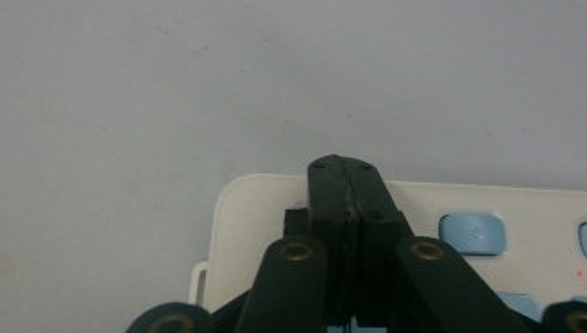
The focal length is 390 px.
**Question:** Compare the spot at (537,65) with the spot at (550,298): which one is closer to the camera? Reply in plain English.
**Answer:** Depth-wise, of the spot at (537,65) and the spot at (550,298), the nearer is the spot at (550,298).

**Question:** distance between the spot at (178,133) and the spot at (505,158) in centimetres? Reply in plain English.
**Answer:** distance from the spot at (178,133) to the spot at (505,158) is roughly 12.7 cm

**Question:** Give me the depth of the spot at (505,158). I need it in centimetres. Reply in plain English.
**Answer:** Measured from the camera, the spot at (505,158) is 14.9 cm away.

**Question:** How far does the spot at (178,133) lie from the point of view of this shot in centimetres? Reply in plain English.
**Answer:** The spot at (178,133) sits 15.0 cm from the camera.

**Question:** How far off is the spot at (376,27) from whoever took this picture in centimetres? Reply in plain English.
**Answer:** The camera sees the spot at (376,27) at a depth of 16.9 cm.

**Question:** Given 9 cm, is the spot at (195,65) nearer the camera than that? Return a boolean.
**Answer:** False

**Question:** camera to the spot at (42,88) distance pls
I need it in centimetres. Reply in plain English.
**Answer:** The camera depth at the spot at (42,88) is 15.5 cm.

